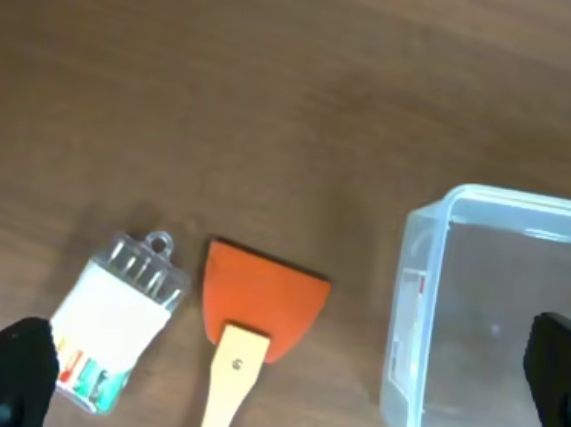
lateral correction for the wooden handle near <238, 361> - left
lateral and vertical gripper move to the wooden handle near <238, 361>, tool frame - left 0.04 m, down 0.21 m
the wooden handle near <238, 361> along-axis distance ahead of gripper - 0.19 m
